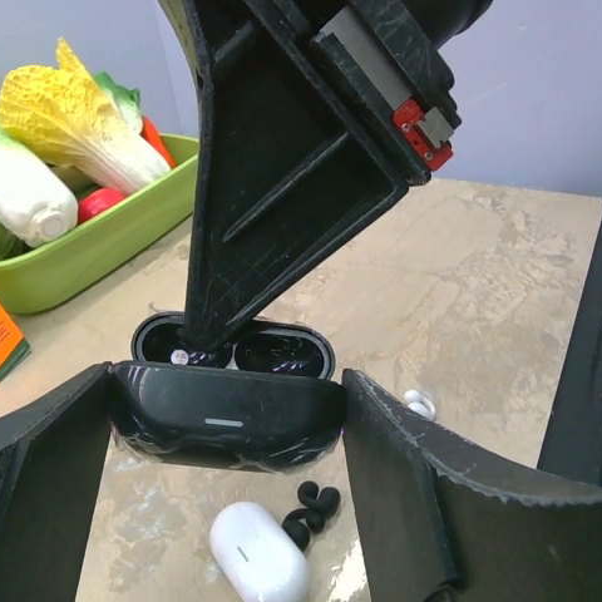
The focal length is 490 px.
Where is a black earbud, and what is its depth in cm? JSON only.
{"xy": [322, 504], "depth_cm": 29.3}
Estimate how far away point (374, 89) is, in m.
0.127
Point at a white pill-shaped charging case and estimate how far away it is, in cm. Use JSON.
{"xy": [261, 561], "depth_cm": 26.0}
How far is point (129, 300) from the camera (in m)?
0.520
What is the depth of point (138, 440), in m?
0.130
